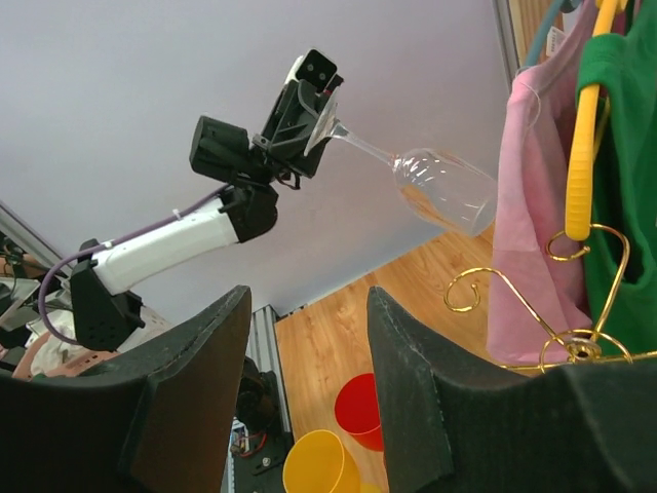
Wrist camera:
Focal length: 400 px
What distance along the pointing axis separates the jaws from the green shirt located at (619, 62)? Around 19.6 cm forward.
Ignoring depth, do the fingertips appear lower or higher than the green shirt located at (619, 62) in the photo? In the photo, the fingertips appear lower than the green shirt located at (619, 62).
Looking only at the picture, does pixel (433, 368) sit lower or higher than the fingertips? In the picture, pixel (433, 368) appears lower than the fingertips.
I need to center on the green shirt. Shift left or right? For the green shirt, it's right.
